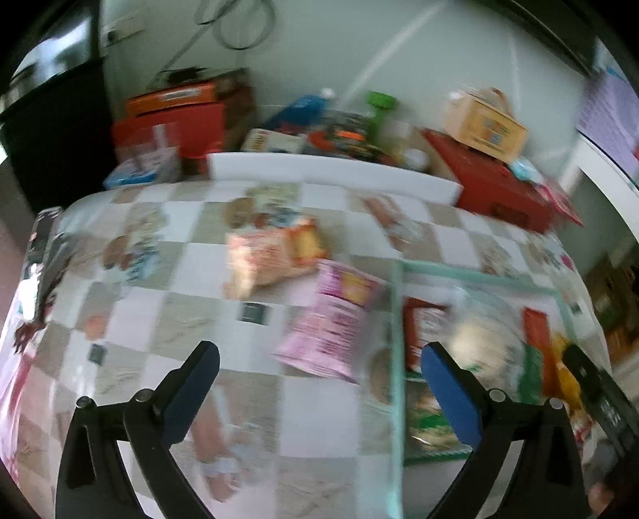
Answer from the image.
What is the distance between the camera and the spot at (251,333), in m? Depth: 0.202 m.
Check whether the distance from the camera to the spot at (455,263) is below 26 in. yes
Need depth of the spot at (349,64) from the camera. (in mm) Somewhere near 419 mm.
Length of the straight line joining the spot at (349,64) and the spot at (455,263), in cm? Roughly 51.3 cm.
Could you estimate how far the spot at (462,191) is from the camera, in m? Roughly 0.391 m.
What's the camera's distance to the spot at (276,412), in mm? It's about 164 mm away.
